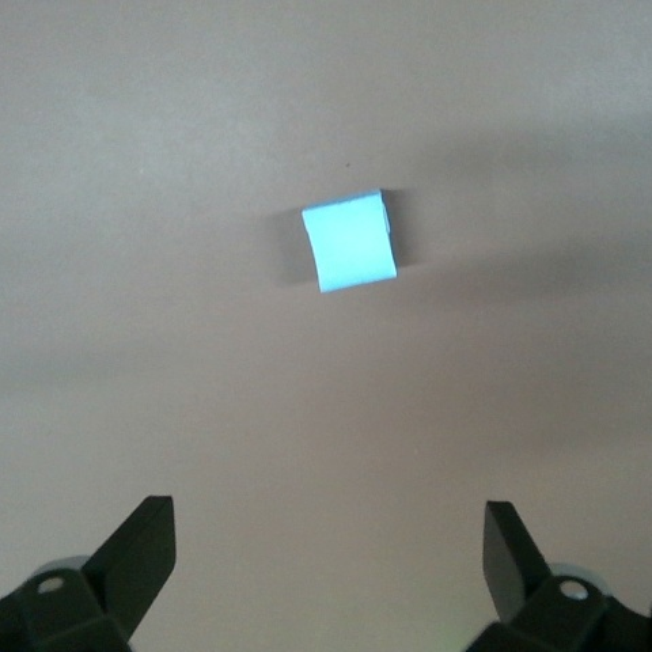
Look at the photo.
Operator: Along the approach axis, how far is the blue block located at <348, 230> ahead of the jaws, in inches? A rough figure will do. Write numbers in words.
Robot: Nine inches.
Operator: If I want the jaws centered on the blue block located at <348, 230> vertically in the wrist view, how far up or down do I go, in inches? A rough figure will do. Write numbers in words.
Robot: Up by five inches.
